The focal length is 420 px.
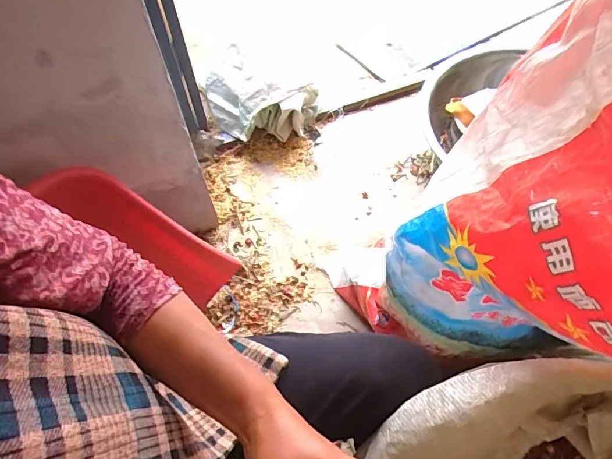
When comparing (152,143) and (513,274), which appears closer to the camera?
(513,274)

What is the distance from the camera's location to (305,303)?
1.012 metres

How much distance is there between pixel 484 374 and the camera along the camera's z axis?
466mm

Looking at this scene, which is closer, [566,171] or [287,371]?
[566,171]

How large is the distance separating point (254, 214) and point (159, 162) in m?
0.351

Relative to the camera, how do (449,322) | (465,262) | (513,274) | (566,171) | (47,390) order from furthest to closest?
(449,322)
(465,262)
(513,274)
(566,171)
(47,390)

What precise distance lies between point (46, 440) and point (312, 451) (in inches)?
6.27

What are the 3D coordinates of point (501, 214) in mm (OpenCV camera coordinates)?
(191, -15, 407)

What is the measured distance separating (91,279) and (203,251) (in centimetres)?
60.6

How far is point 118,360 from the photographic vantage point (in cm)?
30.9

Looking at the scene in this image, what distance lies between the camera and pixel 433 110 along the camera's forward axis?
3.978 feet

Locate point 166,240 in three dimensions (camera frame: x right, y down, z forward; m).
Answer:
(-0.288, 0.023, 0.857)

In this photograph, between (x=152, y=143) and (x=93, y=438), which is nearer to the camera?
(x=93, y=438)

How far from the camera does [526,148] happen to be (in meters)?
0.407

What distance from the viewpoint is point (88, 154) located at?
0.737m

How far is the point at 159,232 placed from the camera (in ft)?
2.748

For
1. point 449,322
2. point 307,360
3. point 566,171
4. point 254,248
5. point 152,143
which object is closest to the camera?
point 566,171

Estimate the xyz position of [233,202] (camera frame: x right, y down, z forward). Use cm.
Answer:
(-19.9, -7.4, 114.4)

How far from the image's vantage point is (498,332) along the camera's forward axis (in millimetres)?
654

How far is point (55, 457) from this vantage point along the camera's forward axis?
0.709 ft

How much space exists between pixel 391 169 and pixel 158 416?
103.7 cm

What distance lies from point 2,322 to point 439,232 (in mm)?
427

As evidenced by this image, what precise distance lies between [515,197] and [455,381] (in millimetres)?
224
